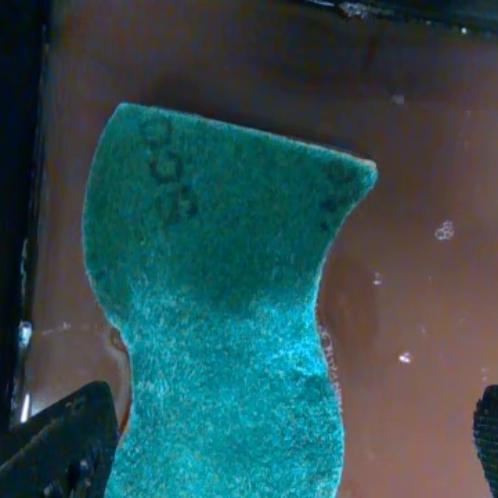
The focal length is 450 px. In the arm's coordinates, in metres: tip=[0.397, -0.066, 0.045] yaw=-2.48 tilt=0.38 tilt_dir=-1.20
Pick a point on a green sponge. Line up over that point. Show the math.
Green sponge: at (220, 201)
Where the gripper would land: (283, 370)
Error right in the picture ≈ -0.015 m
Error up in the picture ≈ 0.044 m
Picture right, in the arm's axes = (cos(yaw), sin(yaw)) = (cos(-2.48), sin(-2.48)) = (-0.789, -0.614)
Picture up, in the arm's axes = (-sin(yaw), cos(yaw)) = (0.614, -0.789)
Move = error right · picture right + error up · picture up = -0.015 · (-0.789, -0.614) + 0.044 · (0.614, -0.789) = (0.039, -0.026) m
Target = tip + move = (0.397, -0.066) + (0.039, -0.026) = (0.436, -0.092) m
Length of the move = √(0.039² + (-0.026)²) = 0.047 m
Already lined up (within 0.02 m)? 0.047 ≥ 0.02, so no
